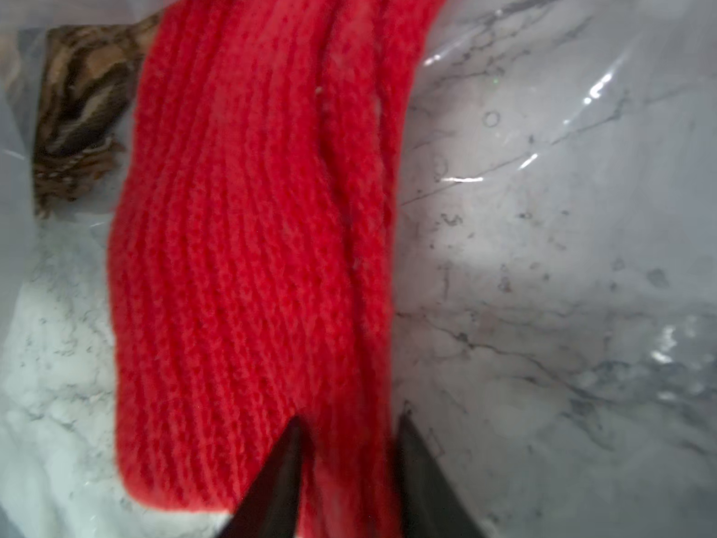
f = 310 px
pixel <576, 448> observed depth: 9.4 centimeters
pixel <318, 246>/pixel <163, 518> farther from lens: pixel <163, 518>
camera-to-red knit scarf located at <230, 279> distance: 11.1 centimeters
